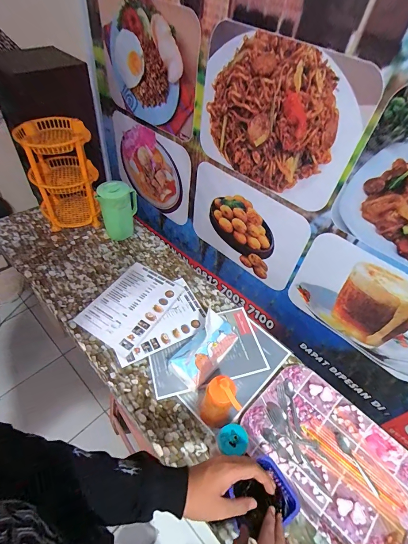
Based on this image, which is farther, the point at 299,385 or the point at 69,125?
the point at 69,125

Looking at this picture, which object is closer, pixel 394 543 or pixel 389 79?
pixel 394 543

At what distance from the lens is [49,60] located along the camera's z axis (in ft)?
3.572

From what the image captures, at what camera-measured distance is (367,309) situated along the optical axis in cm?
107.6

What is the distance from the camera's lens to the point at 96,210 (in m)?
1.143

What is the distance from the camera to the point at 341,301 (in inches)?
44.60

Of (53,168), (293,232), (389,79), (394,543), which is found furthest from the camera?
(293,232)

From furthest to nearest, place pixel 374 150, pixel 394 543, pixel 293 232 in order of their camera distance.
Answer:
pixel 293 232
pixel 374 150
pixel 394 543

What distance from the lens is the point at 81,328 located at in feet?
2.874

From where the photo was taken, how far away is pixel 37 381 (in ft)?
5.076

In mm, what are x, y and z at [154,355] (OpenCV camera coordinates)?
(-144, 241, 845)

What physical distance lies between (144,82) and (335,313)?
122.7cm

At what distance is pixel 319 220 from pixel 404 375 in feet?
2.207

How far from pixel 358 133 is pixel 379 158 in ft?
0.289

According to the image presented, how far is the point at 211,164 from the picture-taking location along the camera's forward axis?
1233 mm

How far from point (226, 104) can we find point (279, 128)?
0.758ft

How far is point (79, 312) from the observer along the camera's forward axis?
0.907 meters

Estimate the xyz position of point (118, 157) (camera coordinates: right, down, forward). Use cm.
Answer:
(-48.9, -65.3, 169.1)

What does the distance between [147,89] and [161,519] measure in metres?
1.773

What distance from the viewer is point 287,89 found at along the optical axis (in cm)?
86.1

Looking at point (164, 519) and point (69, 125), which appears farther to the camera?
point (164, 519)

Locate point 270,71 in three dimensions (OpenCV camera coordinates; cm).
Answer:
(19.6, -58.8, 87.6)

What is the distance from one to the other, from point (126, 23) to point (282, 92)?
2.177 ft
